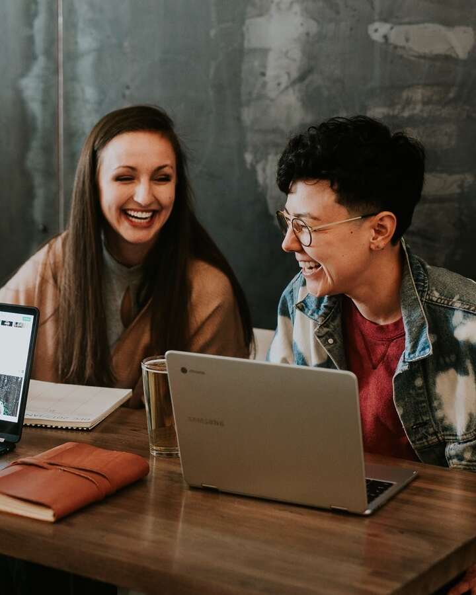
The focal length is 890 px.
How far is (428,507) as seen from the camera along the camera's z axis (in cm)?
136

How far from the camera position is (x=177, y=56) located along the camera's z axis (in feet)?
9.18

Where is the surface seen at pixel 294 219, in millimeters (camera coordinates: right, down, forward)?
(113, -157, 1785)

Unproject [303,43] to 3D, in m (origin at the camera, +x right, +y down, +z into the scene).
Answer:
(0.19, -0.73, 2.55)

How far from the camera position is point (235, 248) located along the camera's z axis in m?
2.79

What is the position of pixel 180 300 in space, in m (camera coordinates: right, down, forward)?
(-0.15, 0.01, 2.33)

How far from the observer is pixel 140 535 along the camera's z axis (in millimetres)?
1241

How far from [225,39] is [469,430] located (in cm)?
152

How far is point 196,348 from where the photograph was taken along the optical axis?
2348 mm

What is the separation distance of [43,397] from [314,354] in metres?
0.58

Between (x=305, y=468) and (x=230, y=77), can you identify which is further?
(x=230, y=77)

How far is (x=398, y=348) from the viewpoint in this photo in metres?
1.81

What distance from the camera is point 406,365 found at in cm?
171

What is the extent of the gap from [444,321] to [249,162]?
3.76ft

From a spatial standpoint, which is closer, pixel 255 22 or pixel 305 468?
pixel 305 468

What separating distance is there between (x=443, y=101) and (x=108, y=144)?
0.89 metres

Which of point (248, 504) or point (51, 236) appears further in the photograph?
point (51, 236)

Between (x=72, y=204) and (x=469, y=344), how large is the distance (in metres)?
1.20

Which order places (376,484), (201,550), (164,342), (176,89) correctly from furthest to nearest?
1. (176,89)
2. (164,342)
3. (376,484)
4. (201,550)

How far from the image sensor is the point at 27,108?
3.11 m

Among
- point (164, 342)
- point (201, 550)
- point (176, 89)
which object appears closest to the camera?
point (201, 550)

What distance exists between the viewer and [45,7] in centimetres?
302

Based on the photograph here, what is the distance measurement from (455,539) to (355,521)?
0.15 m
